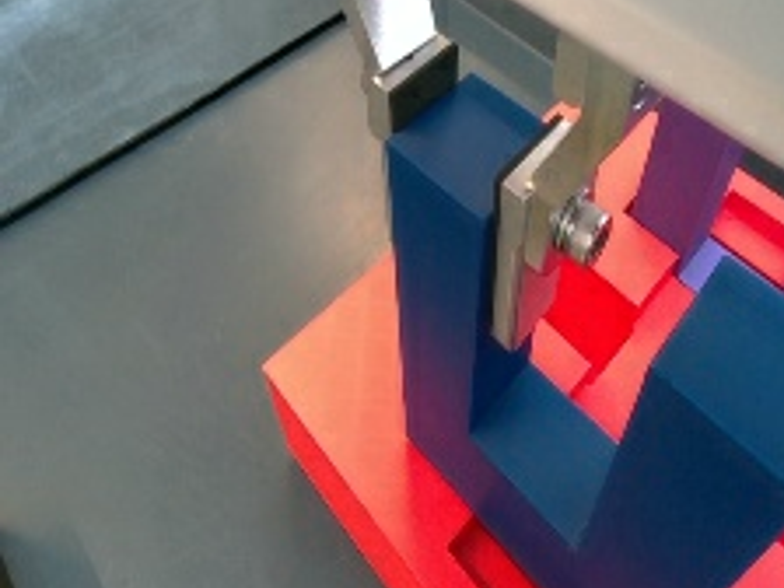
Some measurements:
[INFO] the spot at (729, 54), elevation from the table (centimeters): 19.9
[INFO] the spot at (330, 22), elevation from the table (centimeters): 0.0
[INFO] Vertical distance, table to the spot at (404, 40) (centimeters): 16.1
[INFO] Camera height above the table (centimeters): 23.3
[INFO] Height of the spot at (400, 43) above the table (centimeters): 16.1
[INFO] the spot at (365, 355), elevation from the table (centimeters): 5.3
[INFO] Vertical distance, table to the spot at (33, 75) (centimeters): 3.9
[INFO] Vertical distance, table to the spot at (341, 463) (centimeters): 5.3
